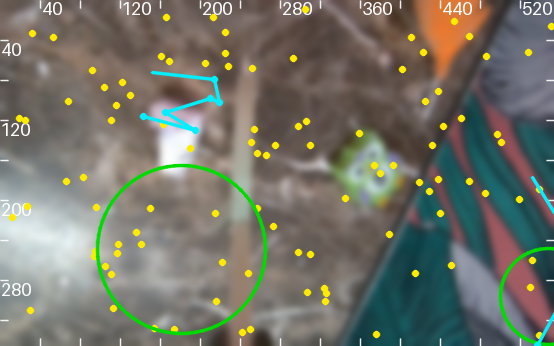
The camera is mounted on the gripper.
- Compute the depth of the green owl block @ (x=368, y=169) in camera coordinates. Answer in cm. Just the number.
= 28.9
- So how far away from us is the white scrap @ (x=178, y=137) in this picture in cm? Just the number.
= 21.2
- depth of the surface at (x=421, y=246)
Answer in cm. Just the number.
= 40.1
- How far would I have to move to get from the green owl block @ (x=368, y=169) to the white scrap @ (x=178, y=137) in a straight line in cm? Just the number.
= 17.7
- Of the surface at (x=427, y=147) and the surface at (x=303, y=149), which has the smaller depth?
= surface at (x=303, y=149)
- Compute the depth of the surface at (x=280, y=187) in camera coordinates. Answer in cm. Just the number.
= 27.8
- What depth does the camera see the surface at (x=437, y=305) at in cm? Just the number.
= 36.6
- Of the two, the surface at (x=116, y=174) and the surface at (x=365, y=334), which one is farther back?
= surface at (x=365, y=334)
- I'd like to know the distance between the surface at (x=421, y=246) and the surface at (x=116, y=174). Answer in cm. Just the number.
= 37.1
